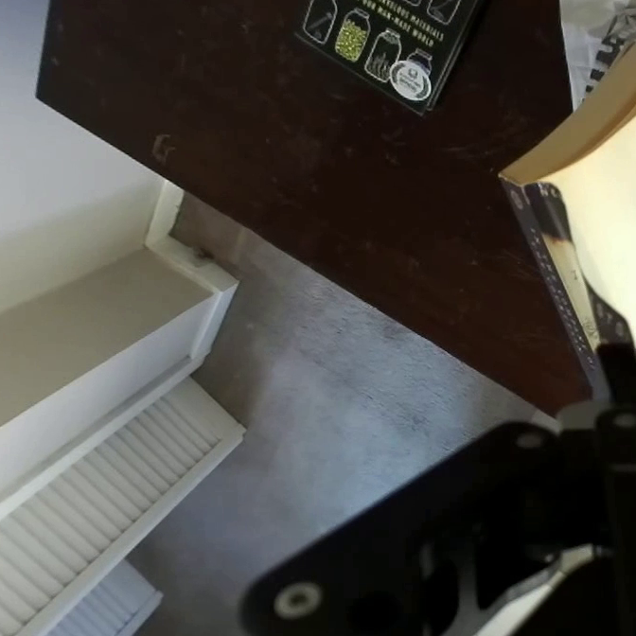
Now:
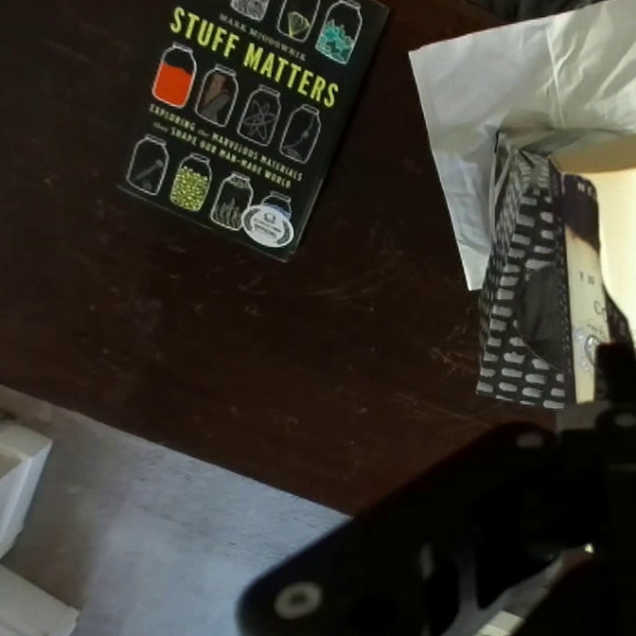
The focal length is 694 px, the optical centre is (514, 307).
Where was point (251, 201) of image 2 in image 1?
[399, 56]
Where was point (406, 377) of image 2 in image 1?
[514, 237]
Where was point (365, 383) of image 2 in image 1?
[479, 238]
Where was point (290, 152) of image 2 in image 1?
[435, 13]
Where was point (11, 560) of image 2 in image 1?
[199, 376]
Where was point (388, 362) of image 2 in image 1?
[500, 221]
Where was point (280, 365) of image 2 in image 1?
[409, 211]
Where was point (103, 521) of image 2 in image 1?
[270, 358]
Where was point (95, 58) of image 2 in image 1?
out of view
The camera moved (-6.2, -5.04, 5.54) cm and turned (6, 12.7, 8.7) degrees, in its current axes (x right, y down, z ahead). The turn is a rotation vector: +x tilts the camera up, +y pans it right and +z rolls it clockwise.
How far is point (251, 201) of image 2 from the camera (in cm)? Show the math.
Match in image 1: (399, 56)
Lens distortion: small
Corrected for the turn = (399, 56) rotated by (-6, -12.7, -8.7) degrees = (205, 154)
Shift in y = 154 - 201 = -47 px
Pixels from centre = 154 - 307 = -153 px
Depth = (focal length * move down - pixels from centre * move ahead) / shift = (694 * (-5.04) - (-153) * 5.54) / (-47) = (-3497.76 - (-847.62)) / (-47) = -2650.14 / (-47) = 56.4 cm
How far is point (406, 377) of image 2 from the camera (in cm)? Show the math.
Match in image 1: (514, 237)
Lens distortion: small
Corrected for the turn = (514, 237) rotated by (-6, -12.7, -8.7) degrees = (353, 322)
Shift in y = 322 - 377 = -55 px
Pixels from centre = 322 - 307 = 15 px
Depth = (focal length * move down - pixels from centre * move ahead) / shift = (694 * (-5.04) - 15 * 5.54) / (-55) = (-3497.76 - 83.1) / (-55) = -3580.86 / (-55) = 65.1 cm
